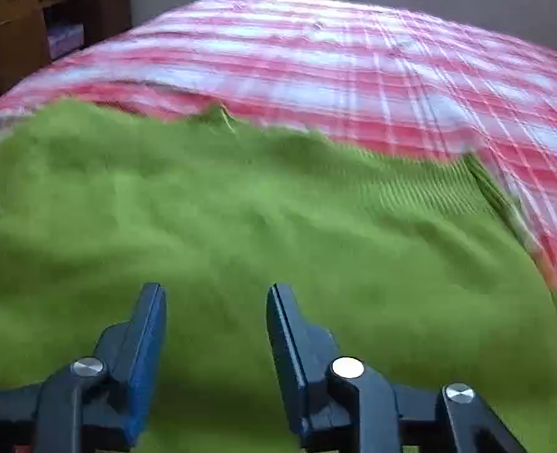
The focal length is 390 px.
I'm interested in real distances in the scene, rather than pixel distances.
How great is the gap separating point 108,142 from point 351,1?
1976mm

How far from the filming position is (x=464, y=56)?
663mm

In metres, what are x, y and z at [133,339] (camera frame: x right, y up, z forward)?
(-0.035, -0.029, 0.088)

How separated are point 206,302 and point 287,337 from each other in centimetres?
8.4

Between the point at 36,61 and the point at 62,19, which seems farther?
the point at 62,19

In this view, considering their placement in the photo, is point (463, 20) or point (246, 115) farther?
point (463, 20)

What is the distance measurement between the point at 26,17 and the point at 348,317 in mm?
1733

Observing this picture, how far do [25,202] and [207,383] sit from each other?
16.9 centimetres

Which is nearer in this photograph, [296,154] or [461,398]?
[461,398]

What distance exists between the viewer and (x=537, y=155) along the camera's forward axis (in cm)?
35.5

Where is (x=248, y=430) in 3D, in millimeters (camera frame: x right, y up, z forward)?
(-9, -83, 140)

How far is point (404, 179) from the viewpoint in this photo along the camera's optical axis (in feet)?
0.92

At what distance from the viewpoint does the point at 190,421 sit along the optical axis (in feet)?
0.46

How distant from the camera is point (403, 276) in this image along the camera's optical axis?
20.4cm

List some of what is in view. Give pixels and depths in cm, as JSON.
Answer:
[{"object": "green knitted sweater", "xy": [241, 215], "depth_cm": 23.1}, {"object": "red plaid bed", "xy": [397, 65], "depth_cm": 54.1}, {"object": "wooden desk", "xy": [22, 15], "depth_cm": 115.8}]

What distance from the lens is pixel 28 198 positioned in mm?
214

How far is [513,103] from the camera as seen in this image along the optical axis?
47.7 cm

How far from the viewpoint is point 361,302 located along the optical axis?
187 millimetres
